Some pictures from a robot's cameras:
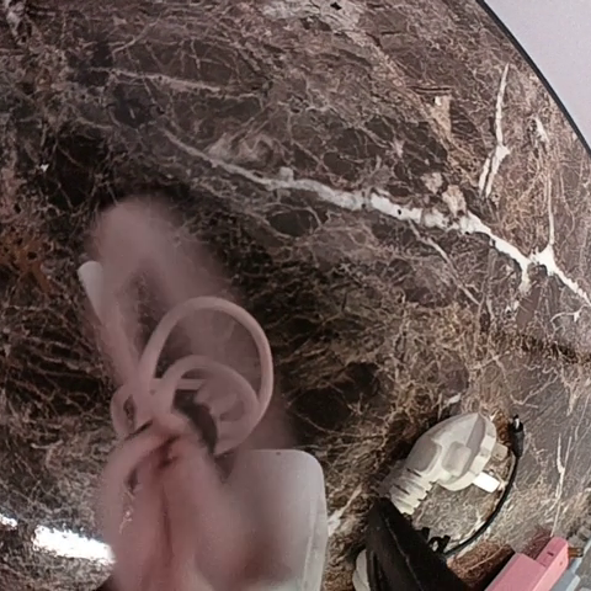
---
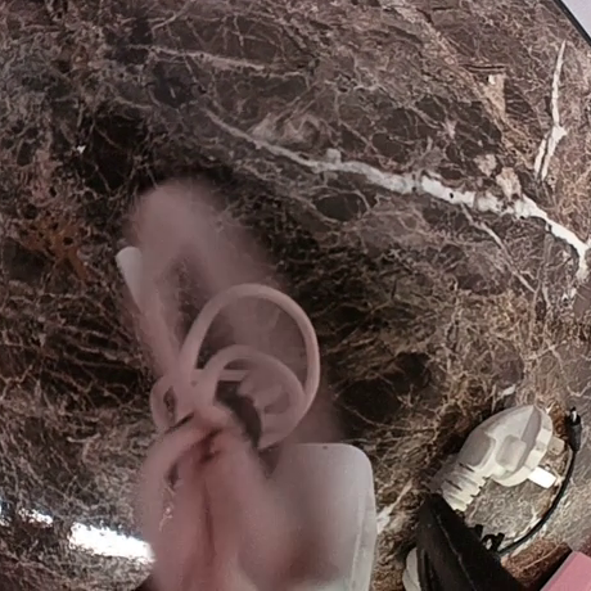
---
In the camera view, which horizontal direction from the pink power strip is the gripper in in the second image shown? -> Left.
